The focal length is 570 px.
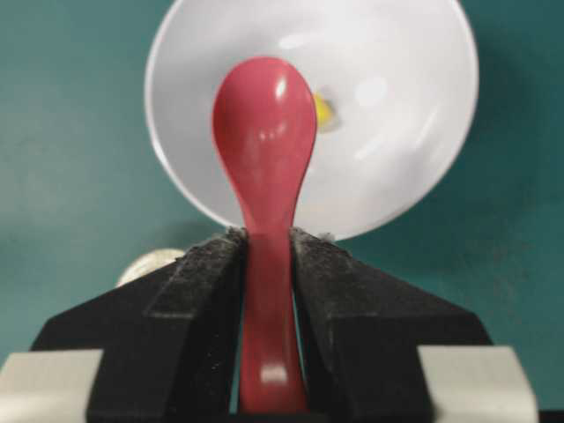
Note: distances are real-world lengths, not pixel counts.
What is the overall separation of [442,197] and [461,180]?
15mm

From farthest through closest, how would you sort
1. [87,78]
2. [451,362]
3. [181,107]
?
[87,78] > [181,107] > [451,362]

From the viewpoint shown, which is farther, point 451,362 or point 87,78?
point 87,78

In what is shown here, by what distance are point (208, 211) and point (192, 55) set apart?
0.09 metres

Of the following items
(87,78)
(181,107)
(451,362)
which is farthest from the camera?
(87,78)

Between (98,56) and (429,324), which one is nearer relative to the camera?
(429,324)

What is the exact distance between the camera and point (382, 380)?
0.07 metres

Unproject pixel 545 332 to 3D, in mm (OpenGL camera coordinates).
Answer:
(146, -62, -313)

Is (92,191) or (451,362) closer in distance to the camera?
(451,362)

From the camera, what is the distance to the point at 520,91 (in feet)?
1.10

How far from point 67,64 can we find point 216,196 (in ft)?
0.55

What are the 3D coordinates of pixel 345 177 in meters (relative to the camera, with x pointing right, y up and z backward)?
(0.039, 0.024, -0.329)

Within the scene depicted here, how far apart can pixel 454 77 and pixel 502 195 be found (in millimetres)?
76

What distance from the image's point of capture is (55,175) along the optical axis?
1.187ft

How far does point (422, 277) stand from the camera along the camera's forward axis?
12.73 inches

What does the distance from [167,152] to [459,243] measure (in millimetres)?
169

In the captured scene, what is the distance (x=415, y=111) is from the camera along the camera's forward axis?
0.32 m

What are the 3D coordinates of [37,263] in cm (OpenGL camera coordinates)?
(-14.9, -2.7, -35.4)

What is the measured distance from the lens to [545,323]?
314 mm

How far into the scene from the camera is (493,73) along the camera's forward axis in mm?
338

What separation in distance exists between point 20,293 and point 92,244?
0.178 ft

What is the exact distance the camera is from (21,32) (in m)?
0.39

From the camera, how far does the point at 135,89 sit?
0.37 m
